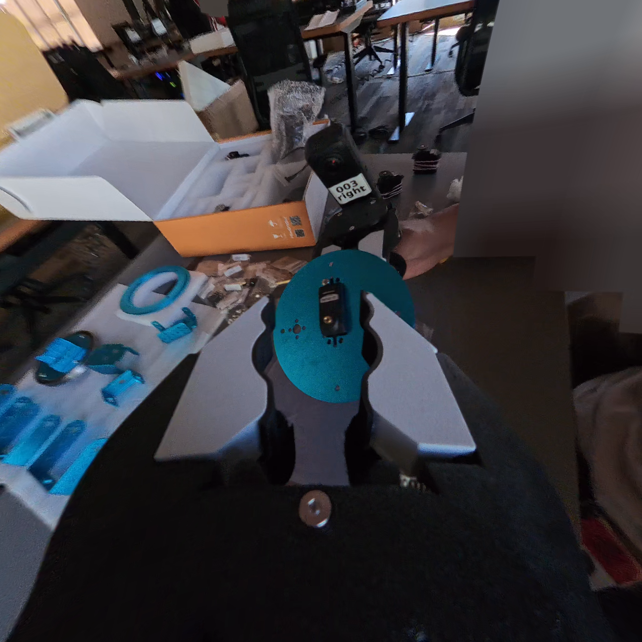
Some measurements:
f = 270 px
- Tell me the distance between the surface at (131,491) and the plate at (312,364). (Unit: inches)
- Roughly 6.3 in.
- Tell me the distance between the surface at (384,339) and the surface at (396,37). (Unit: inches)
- Roughly 180.9 in.
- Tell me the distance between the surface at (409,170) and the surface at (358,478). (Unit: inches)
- Roughly 23.0 in.
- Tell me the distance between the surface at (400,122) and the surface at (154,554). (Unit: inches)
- Roughly 115.1 in.
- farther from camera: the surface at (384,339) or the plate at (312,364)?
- The plate at (312,364).
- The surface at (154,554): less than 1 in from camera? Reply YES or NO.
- NO.
